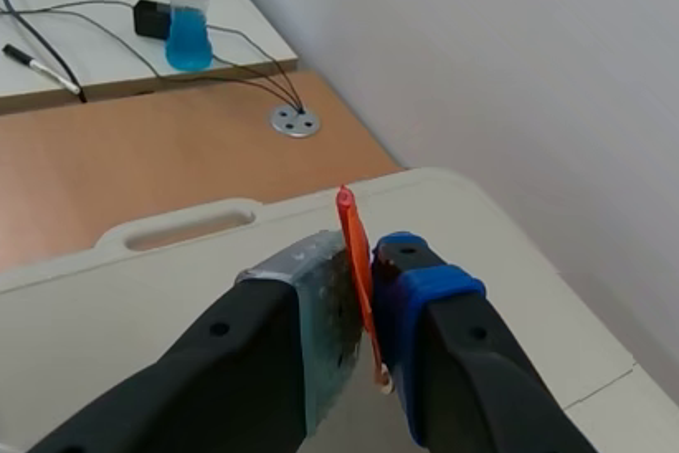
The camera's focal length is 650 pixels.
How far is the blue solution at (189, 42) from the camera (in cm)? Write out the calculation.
Real size ~ 8.8 cm
Opposite edges: (189, 9), (189, 70)
Apparent size = 70 - 9 = 61 px
Distance from the camera = focal length * real size / apparent size = 650 * 8.8 / 61 = 93.8 cm
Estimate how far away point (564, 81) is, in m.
0.684
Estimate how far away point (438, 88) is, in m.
0.846
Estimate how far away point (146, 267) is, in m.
0.468
